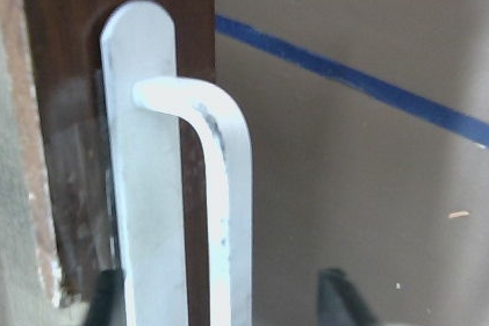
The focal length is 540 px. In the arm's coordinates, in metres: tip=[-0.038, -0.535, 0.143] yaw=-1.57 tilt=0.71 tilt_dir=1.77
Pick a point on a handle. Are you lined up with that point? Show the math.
Handle: pixel (225, 186)
Spot straight below the gripper: (221, 292)
Error right in the picture: about 0.002 m
Error up in the picture: about 0.034 m
Picture right, in the arm's axes = (cos(yaw), sin(yaw)) = (cos(-1.57), sin(-1.57)) = (0.001, -1.000)
Picture up, in the arm's axes = (-sin(yaw), cos(yaw)) = (1.000, 0.001)
Move = error right * picture right + error up * picture up = 0.002 * (0.001, -1.000) + 0.034 * (1.000, 0.001) = (0.034, -0.002) m
New position = tip + move = (-0.038, -0.535) + (0.034, -0.002) = (-0.004, -0.537) m
Length of the move = sqrt(0.034^2 + (-0.002)^2) = 0.034 m
Lined up (within 0.02 m)? 0.034 >= 0.02, so no
